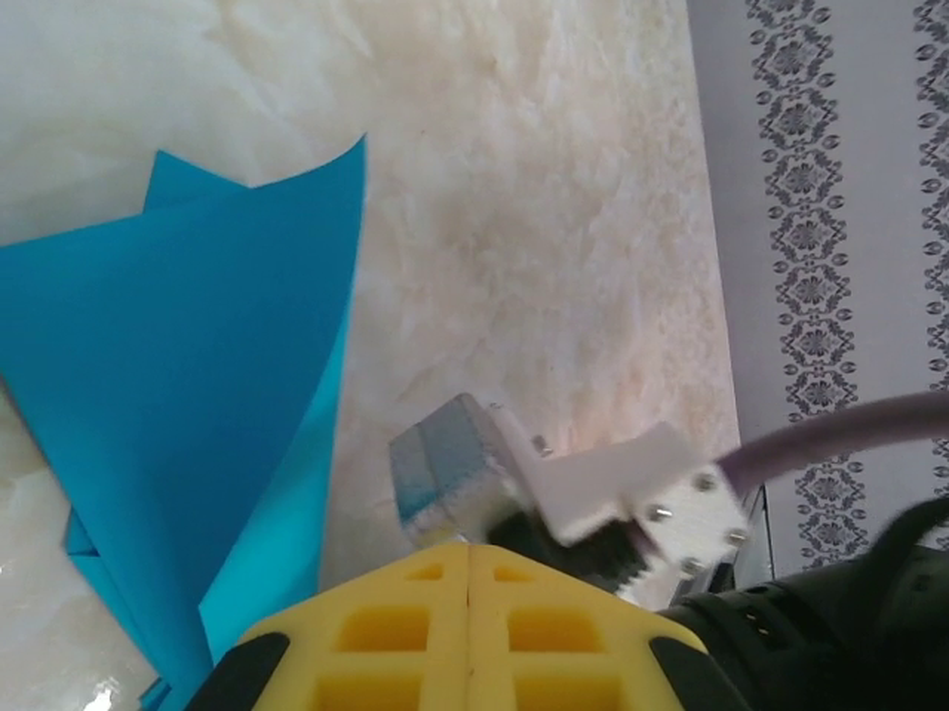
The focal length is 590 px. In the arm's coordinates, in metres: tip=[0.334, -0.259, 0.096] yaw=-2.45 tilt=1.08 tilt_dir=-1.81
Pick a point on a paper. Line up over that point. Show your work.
Paper: pixel (172, 336)
Spot straight below the gripper: (184, 520)
Gap right in the picture ≈ -0.013 m
Gap up in the picture ≈ 0.042 m
Picture right, in the arm's axes = (cos(yaw), sin(yaw)) = (cos(-2.45), sin(-2.45)) = (-0.770, -0.638)
Picture up, in the arm's axes = (-sin(yaw), cos(yaw)) = (0.638, -0.770)
Move = gap right × picture right + gap up × picture up = -0.013 × (-0.770, -0.638) + 0.042 × (0.638, -0.770) = (0.037, -0.024) m
Goal = tip + move = (0.334, -0.259) + (0.037, -0.024) = (0.371, -0.283) m
Distance to move = √(0.037² + (-0.024)²) = 0.044 m
Lined up before moving (within 0.02 m)? 0.044 ≥ 0.02, so no
